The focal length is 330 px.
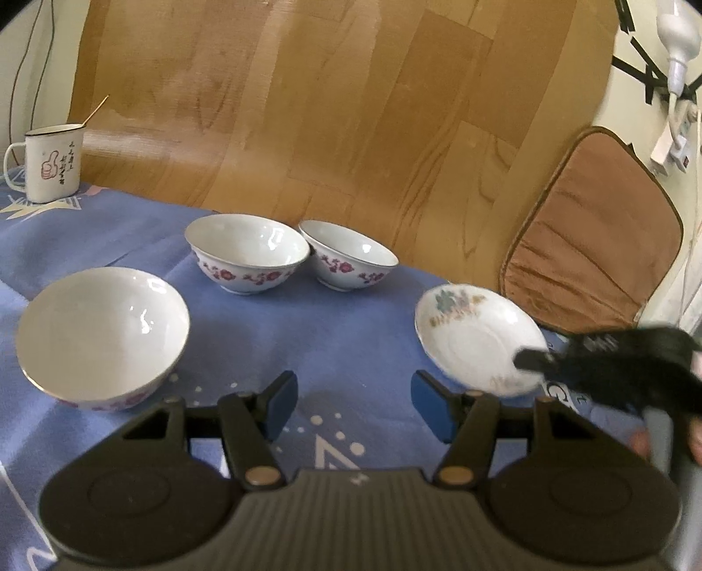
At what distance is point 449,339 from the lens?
26.6 cm

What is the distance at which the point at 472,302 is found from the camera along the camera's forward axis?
0.311 metres

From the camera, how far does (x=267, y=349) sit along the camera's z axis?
7.55 inches

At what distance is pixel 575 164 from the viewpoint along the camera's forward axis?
34.8 cm

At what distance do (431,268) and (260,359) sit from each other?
0.285 metres

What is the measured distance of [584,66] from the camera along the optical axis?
27.2 centimetres

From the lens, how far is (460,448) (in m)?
0.068

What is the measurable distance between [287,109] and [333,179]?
0.108m

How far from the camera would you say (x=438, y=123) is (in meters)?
0.348

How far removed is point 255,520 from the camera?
0.045 meters

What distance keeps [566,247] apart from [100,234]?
577 millimetres

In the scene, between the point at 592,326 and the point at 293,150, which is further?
the point at 592,326

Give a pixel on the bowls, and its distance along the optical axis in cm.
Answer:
(247,253), 25.1 cm

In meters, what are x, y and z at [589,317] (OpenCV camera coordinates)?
(0.380, 0.026, 0.442)

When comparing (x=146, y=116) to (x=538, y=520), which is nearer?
(x=538, y=520)

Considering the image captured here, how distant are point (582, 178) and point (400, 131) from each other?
10.47 inches

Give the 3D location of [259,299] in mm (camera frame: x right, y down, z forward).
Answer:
(-73, -2, 230)

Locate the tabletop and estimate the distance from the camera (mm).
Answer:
[351, 334], 233 mm

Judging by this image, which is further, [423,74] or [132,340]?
[423,74]
